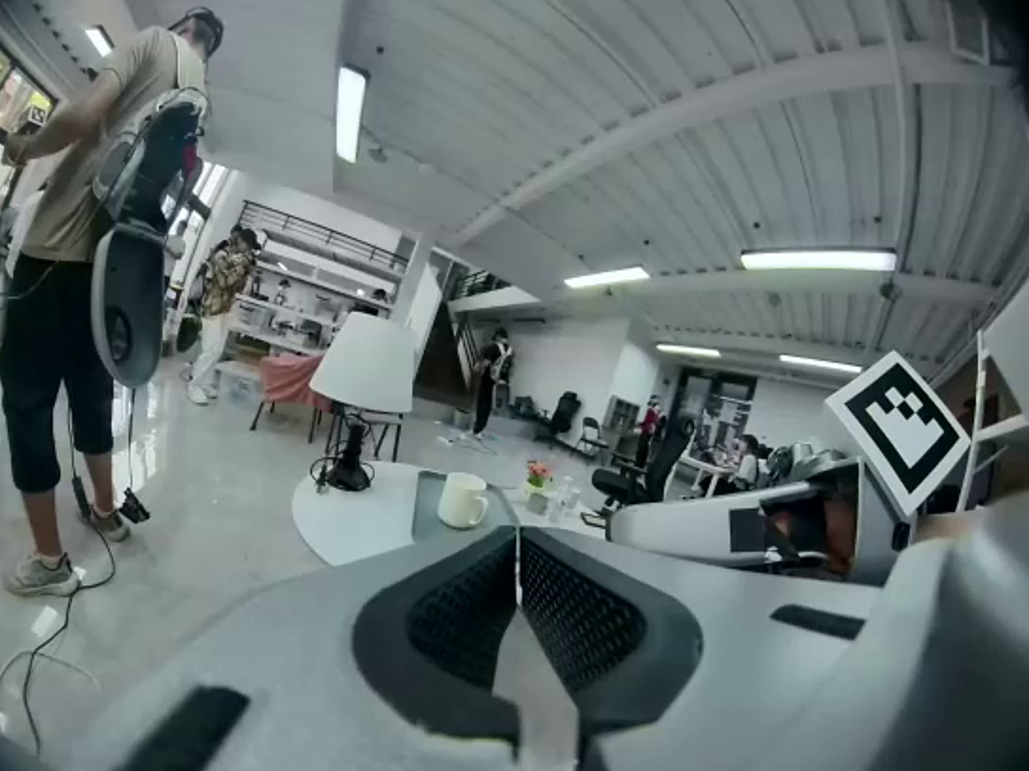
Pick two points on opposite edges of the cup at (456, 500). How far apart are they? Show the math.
Physical span: about 9.3 cm
Edges: (439, 500), (487, 500)
Apparent span = 487 - 439 = 48 px
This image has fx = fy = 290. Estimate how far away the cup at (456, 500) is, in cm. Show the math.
Distance = focal length * physical span / apparent span = 290 * 9.3 / 48 = 56.2 cm
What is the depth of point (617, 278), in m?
2.987
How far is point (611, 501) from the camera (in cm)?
217.7
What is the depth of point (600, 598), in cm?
6.1
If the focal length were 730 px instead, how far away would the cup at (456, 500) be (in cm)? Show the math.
Distance = focal length * physical span / apparent span = 730 * 9.3 / 48 = 141.4 cm
